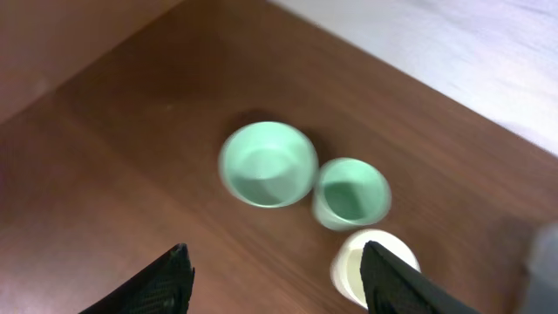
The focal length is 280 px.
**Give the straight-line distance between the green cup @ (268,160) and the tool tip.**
Approximately 13 in.

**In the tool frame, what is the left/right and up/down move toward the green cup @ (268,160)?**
Left by 1 in, then down by 4 in.

